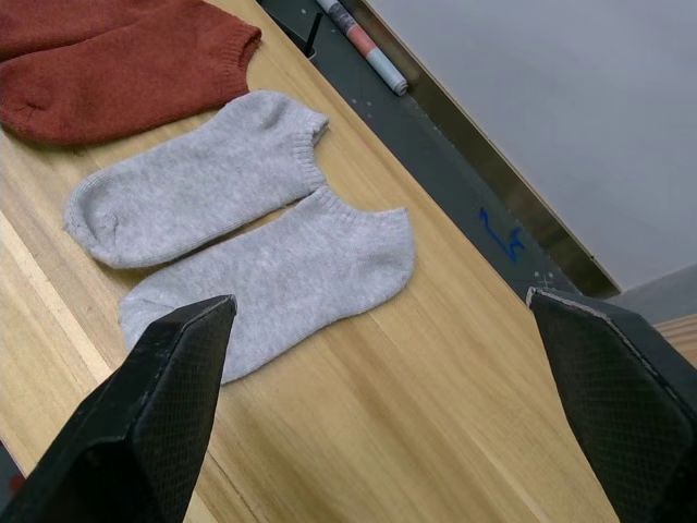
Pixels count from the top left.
Prompt: The spot at (257, 240) is how far from the camera?
Response: 284 mm

Prompt: Does the spot at (211, 235) appear closer to the camera than the spot at (146, 351) in this picture? Yes or no?
Response: No

Prompt: Give me the depth of the spot at (142, 123).
Response: 294 mm

Prompt: Which is nearer to the camera, would you say: the spot at (241, 246) or the spot at (95, 362)?
Response: The spot at (95, 362)

Prompt: how far between the spot at (146, 351) and the spot at (211, 235)
Response: 206 mm

Prompt: What is the distance between the camera and the spot at (272, 76)?
Response: 348 mm

Prompt: How long would a straight line from the spot at (95, 362) to the spot at (241, 246) be?
Response: 105 mm

